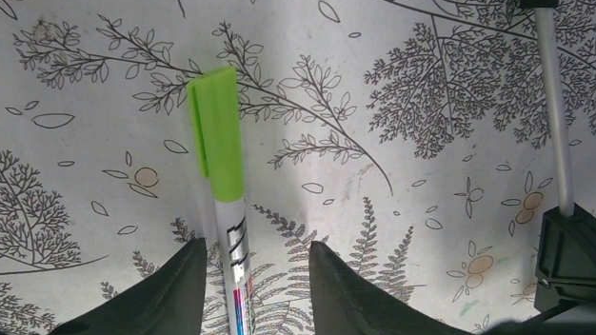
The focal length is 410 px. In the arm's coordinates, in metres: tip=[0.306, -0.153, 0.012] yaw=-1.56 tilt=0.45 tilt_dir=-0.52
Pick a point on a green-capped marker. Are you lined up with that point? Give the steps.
Green-capped marker: at (227, 211)
Going straight down, the gripper lands at: (255, 238)
Offset right in the image ~ -0.012 m
Offset up in the image ~ 0.017 m
Image right, in the arm's axes = (cos(yaw), sin(yaw)) = (cos(-1.56), sin(-1.56)) = (0.011, -1.000)
Image up, in the arm's axes = (-sin(yaw), cos(yaw)) = (1.000, 0.011)
Move = offset right * image right + offset up * image up = -0.012 * (0.011, -1.000) + 0.017 * (1.000, 0.011) = (0.017, 0.012) m
Target = tip + move = (0.306, -0.153) + (0.017, 0.012) = (0.323, -0.141) m
Distance to move = sqrt(0.017**2 + 0.012**2) = 0.021 m
Lined up (within 0.02 m)? 0.021 >= 0.02, so no
